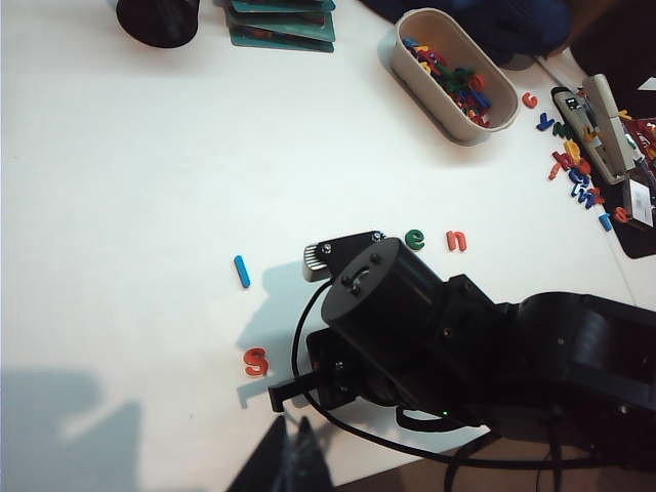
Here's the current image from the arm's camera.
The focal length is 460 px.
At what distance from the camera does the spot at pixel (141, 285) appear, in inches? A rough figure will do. About 16in from the camera.
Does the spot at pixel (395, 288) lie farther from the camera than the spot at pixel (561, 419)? yes
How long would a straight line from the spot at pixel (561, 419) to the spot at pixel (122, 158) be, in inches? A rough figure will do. Straight line: 16in.
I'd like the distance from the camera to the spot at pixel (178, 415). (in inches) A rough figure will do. Approximately 15in.
